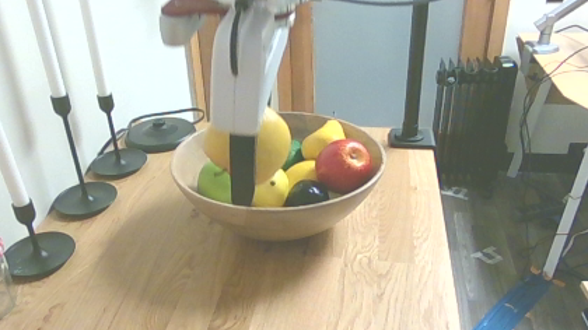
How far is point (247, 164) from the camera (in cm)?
47.7
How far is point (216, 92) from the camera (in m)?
0.39
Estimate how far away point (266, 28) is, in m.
0.39
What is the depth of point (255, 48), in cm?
37.2
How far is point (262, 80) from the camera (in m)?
0.39
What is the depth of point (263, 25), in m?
0.38
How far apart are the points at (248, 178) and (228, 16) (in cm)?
15.1
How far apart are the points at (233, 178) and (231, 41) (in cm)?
15.8
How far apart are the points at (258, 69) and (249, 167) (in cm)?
12.1
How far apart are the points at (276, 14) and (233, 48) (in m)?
0.08
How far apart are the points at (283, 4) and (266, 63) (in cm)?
4.5
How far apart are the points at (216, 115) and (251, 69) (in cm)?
4.3
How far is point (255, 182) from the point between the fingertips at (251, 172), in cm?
4.8
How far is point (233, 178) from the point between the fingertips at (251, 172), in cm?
4.9
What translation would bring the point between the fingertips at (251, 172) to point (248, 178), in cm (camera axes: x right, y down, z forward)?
-0.3, 0.5, -5.0
